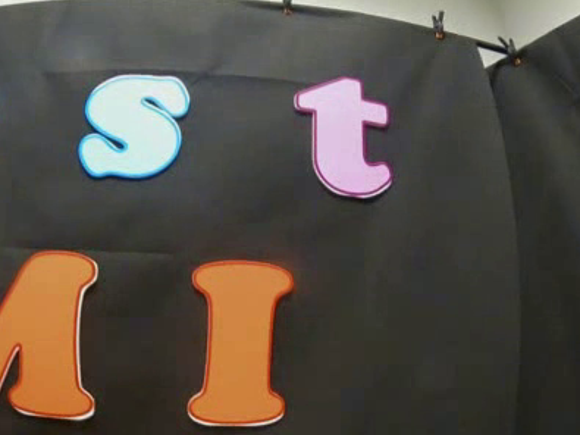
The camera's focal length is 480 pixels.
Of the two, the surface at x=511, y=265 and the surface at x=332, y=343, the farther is the surface at x=511, y=265.
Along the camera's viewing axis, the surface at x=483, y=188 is 100.7 cm out.
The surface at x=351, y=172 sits 92.5 cm from the camera.
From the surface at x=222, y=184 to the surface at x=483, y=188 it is 58.4 cm.
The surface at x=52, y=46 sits 87.8 cm from the camera.
